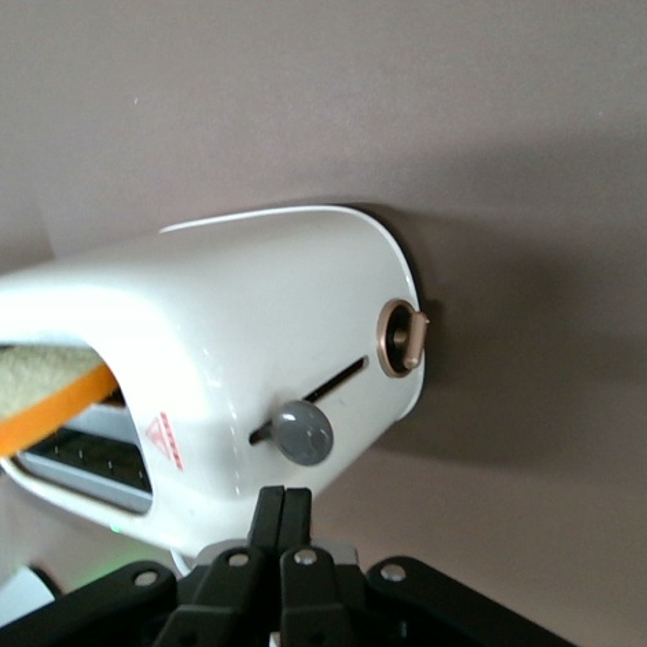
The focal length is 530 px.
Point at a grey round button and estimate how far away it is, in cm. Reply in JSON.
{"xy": [301, 432], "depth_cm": 18.3}
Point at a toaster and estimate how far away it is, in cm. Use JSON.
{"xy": [258, 337], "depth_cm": 19.6}
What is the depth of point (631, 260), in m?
0.233
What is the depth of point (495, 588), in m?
0.335
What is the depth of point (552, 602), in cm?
31.4
